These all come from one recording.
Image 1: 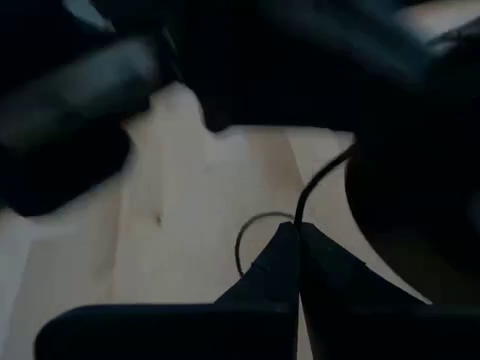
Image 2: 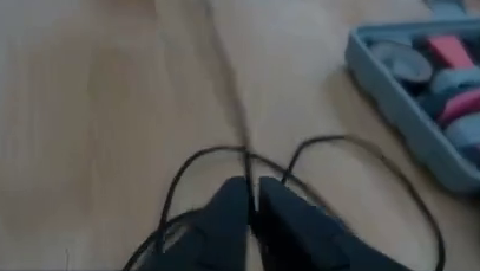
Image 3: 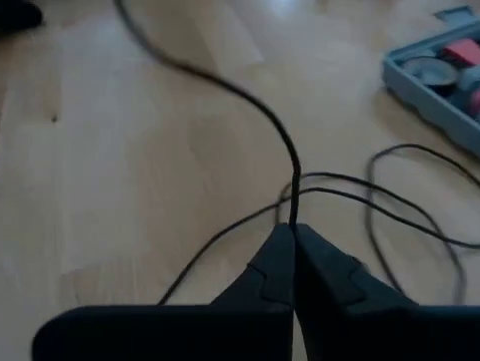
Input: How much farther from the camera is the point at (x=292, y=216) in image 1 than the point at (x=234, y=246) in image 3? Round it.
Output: 9 centimeters
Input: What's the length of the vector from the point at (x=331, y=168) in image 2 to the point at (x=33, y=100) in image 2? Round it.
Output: approx. 16 centimeters
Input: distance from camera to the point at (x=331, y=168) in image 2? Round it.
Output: approx. 20 centimeters
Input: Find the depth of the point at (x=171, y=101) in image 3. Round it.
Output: approx. 26 centimeters
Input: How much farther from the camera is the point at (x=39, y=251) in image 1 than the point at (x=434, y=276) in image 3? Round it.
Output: 14 centimeters
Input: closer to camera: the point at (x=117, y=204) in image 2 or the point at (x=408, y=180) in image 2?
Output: the point at (x=117, y=204) in image 2
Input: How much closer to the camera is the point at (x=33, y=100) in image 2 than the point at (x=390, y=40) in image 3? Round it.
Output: 12 centimeters
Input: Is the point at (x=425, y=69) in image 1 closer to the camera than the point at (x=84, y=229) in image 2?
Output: yes
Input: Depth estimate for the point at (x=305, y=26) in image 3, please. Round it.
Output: approx. 33 centimeters
